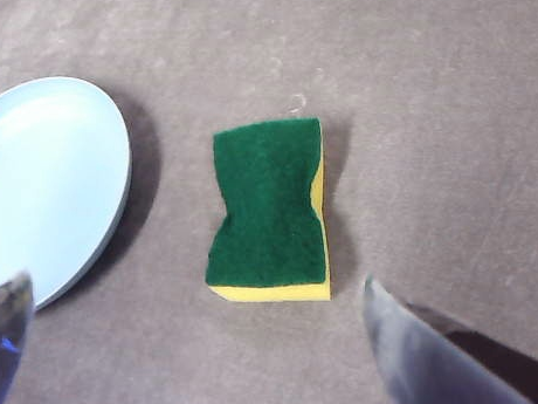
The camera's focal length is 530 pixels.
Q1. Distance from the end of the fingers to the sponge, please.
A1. 16.8 centimetres from the fingertips.

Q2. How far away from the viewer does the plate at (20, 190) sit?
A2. Maybe 41.9 centimetres.

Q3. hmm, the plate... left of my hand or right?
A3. Easy: left.

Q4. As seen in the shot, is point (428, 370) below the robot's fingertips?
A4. Yes.

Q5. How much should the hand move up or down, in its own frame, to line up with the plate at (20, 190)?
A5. It's 8.2 centimetres down.

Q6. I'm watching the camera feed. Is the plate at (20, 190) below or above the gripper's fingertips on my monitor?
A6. In the photo, the plate at (20, 190) is above the gripper's fingertips.

